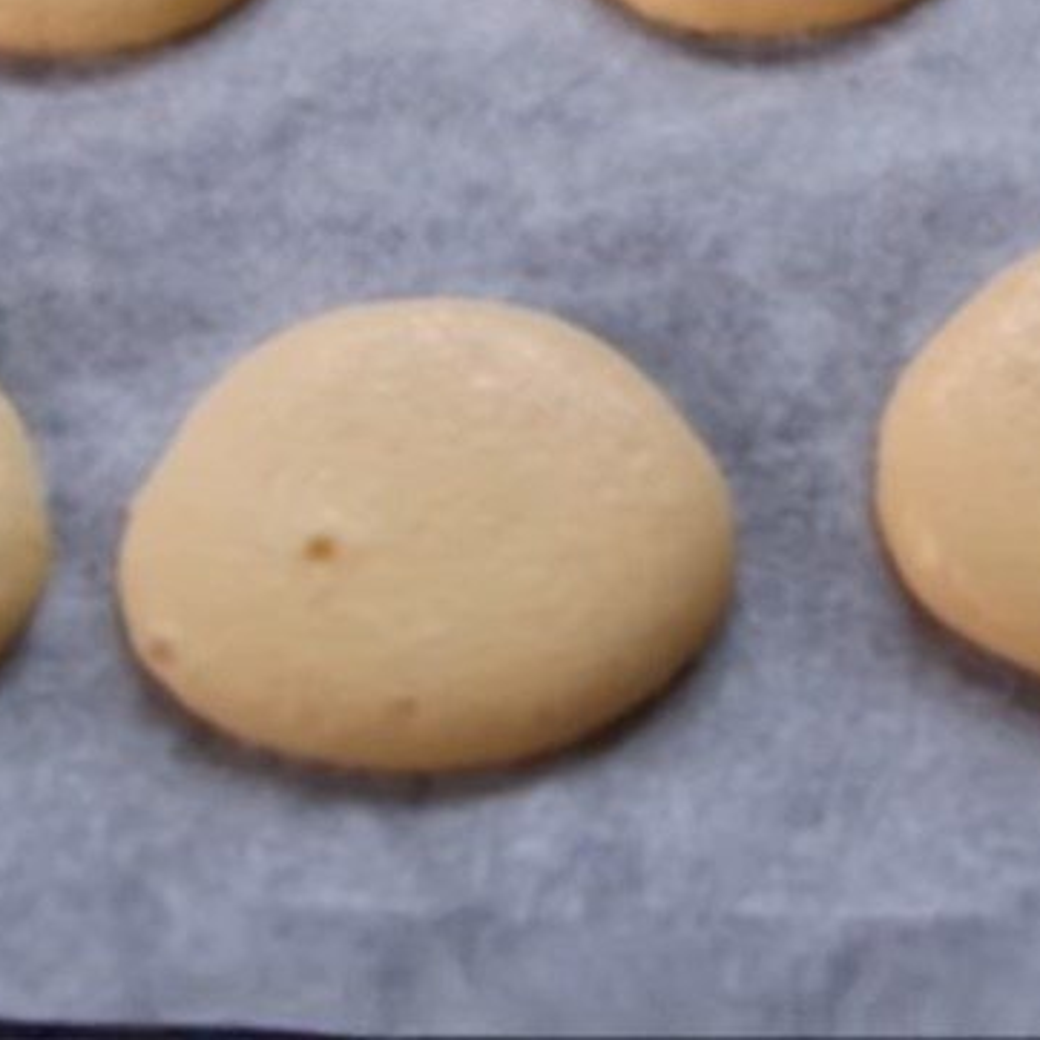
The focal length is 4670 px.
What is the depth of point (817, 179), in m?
0.405
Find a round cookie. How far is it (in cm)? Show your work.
Pixel: (423, 541)
Edge pixels: (119, 570), (728, 507)
Size in pixels = √((728 − 119)² + (570 − 507)²) = 612 px
True size ≈ 4.9 cm
Distance from the camera = focal length × true size ÷ size in pixels = 4670 × 4.9 ÷ 612 = 37.4 cm
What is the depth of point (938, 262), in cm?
39.8
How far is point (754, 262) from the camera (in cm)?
39.8
